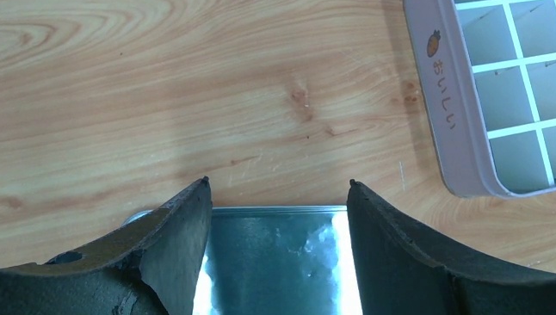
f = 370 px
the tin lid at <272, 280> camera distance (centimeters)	26
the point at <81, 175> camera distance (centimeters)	26
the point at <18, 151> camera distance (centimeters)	25
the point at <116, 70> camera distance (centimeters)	26
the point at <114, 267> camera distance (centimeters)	7
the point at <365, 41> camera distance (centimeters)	29
